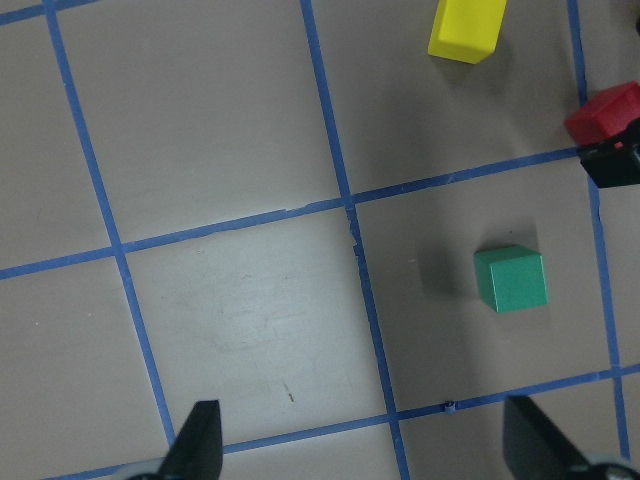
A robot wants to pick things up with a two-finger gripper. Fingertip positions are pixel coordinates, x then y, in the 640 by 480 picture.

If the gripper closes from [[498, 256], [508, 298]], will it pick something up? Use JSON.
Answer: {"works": false, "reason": "too_narrow"}

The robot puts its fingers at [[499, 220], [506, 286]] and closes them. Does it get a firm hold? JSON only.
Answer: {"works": false, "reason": "finger_hits_object"}

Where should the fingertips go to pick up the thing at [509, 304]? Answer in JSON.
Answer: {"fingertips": [[491, 241], [515, 312]]}

